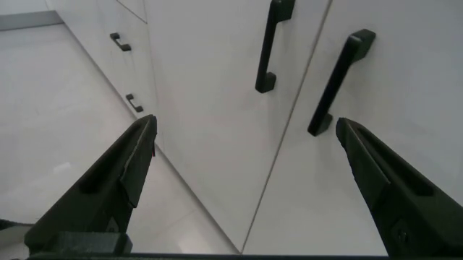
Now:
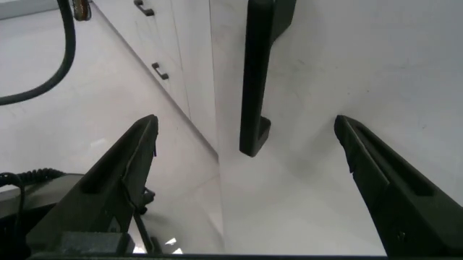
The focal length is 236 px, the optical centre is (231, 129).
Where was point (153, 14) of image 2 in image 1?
[129, 49]
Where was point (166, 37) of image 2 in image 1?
[142, 72]
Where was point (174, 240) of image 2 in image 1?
out of view
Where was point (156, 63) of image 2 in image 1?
[131, 94]
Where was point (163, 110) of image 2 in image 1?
hidden
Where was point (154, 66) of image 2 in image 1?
[128, 97]
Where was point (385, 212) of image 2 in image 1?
on the gripper
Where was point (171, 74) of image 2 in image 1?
[145, 106]
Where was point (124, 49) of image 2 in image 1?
[97, 74]
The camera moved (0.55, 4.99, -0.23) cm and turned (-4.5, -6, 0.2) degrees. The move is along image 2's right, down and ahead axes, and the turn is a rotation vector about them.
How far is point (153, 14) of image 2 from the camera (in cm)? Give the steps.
Match in image 1: (129, 49)
Lens distortion: small
Without the rotation = (129, 49) rotated by (4.5, 6, -0.2) degrees = (154, 32)
Disparity in y = 32 - 14 = 18 px
Pixels from centre = 32 - 129 = -97 px
Depth = (focal length * move down - pixels from centre * move ahead) / disparity = (236 * 4.99 - (-97) * (-0.23)) / 18 = (1177.64 - 22.31) / 18 = 1155.33 / 18 = 64.2 cm
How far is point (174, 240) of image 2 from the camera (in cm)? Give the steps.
Match in image 1: out of view, so can't triangulate
Depth: about 67.1 cm
